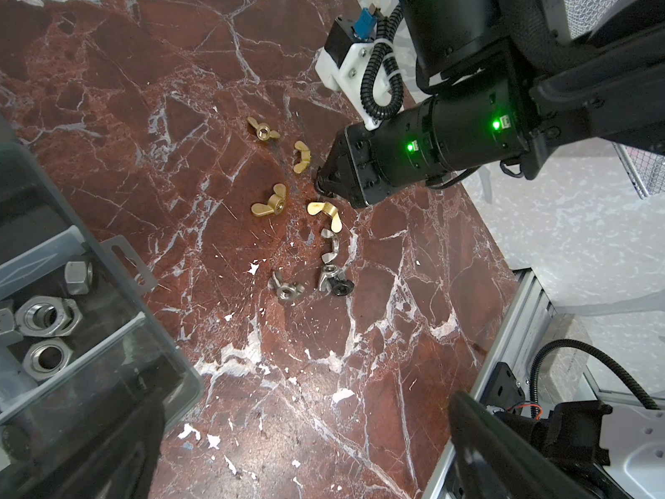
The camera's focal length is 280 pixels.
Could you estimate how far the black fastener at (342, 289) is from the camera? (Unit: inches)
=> 12.8
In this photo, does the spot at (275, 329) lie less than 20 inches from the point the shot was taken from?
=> yes
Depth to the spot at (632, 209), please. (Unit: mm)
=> 453
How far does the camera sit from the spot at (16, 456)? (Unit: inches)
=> 6.0
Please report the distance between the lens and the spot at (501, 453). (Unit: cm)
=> 7.5
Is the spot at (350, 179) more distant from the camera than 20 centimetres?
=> yes
